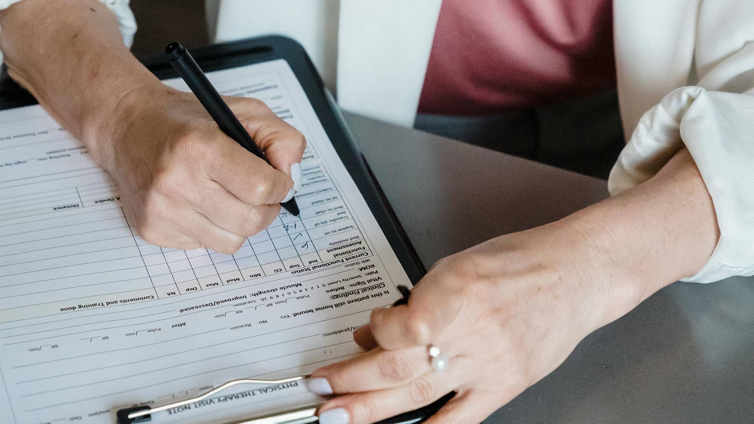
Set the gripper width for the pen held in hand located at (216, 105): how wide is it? 0.01 m.
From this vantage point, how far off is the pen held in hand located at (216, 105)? 0.46 m.
